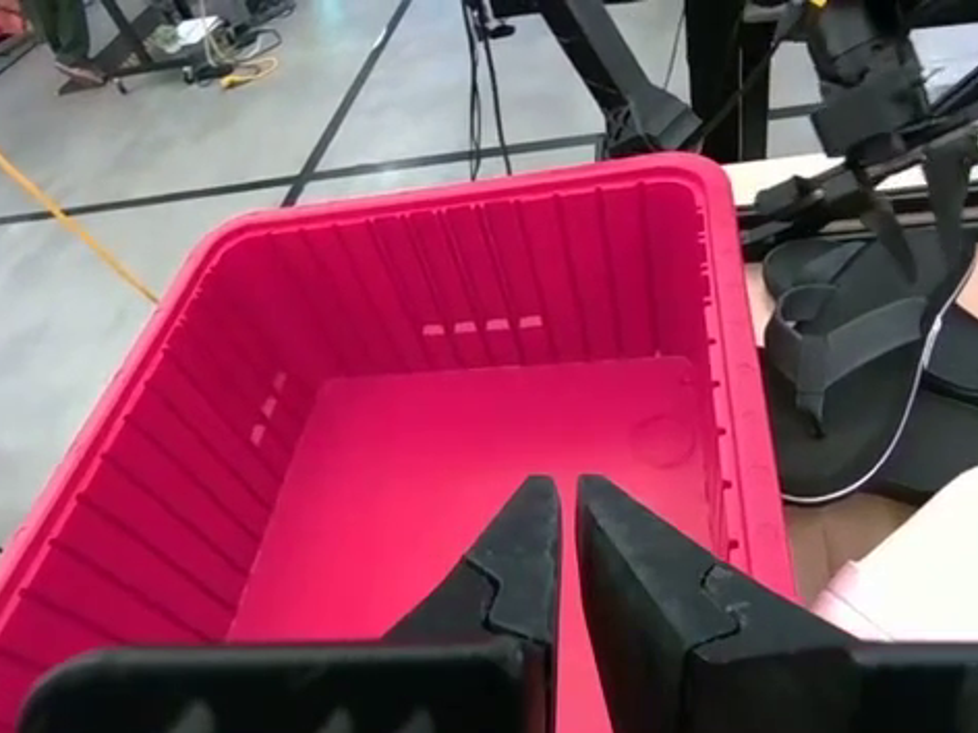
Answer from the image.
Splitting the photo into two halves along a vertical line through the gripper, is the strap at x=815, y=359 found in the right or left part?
Right.
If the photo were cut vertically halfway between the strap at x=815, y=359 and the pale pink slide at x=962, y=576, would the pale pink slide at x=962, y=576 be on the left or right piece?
Right.
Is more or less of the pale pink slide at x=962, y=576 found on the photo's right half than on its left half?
More.
